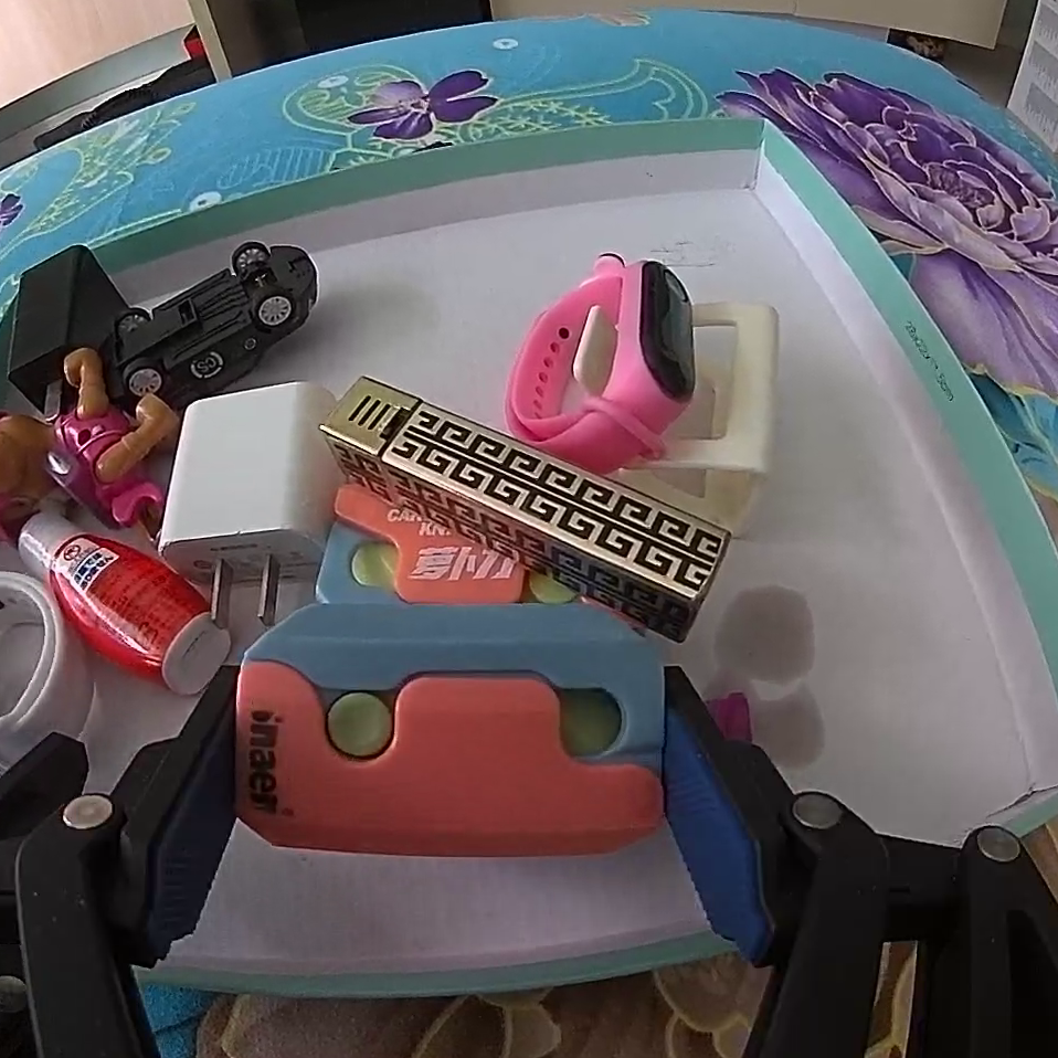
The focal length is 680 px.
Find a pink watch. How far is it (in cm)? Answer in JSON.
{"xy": [615, 429], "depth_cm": 12.9}
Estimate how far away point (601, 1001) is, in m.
0.107
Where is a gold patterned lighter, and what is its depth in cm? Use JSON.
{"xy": [622, 548], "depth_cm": 11.1}
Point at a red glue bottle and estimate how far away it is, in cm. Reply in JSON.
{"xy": [137, 613], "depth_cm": 14.6}
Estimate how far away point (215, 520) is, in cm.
14.6
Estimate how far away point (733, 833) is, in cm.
7.4
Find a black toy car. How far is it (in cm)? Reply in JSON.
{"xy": [186, 349], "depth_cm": 18.5}
